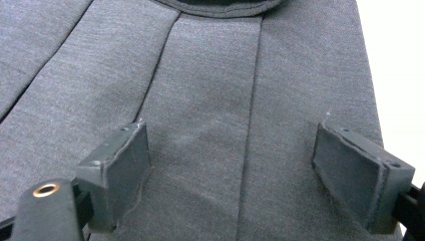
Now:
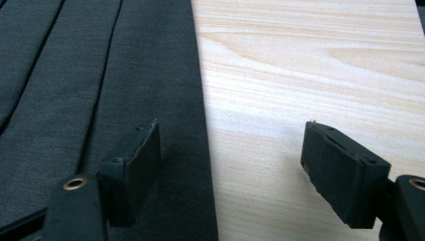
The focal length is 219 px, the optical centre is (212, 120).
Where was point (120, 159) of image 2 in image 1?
on the gripper
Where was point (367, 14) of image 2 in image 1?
out of view
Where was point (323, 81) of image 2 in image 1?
out of view
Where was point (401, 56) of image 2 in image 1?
out of view
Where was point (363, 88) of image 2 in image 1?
out of view
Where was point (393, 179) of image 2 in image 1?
on the gripper
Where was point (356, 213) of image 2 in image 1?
on the gripper
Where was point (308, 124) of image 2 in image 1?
on the gripper
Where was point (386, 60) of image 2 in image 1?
out of view
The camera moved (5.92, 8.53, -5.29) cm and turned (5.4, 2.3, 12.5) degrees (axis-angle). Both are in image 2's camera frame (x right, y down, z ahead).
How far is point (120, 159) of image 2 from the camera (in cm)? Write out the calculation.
Same point in image 1: it moves with the camera, so can't triangulate
Depth ≈ 6.5 cm
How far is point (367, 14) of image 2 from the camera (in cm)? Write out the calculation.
Same point in image 1: out of view, so can't triangulate
Depth ≈ 15.2 cm
